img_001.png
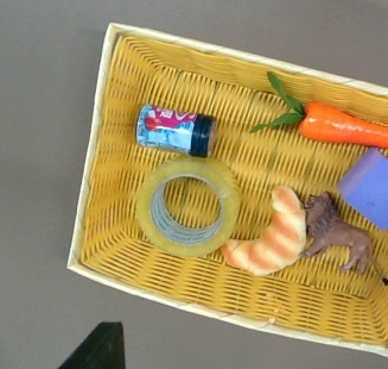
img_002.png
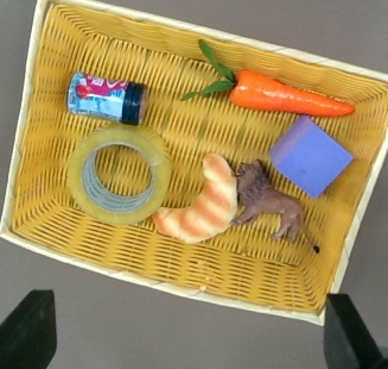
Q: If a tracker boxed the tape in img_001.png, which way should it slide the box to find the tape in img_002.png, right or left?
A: left
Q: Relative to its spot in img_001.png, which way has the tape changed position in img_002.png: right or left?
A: left
